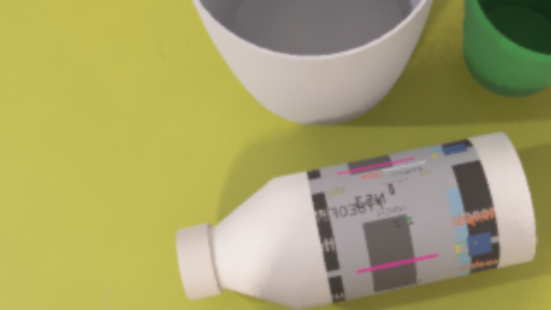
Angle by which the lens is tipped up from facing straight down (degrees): 13
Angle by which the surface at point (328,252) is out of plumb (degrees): 69
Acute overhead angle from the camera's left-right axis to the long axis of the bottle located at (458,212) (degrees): 11
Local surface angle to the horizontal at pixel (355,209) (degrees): 9
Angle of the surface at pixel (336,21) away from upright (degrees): 90
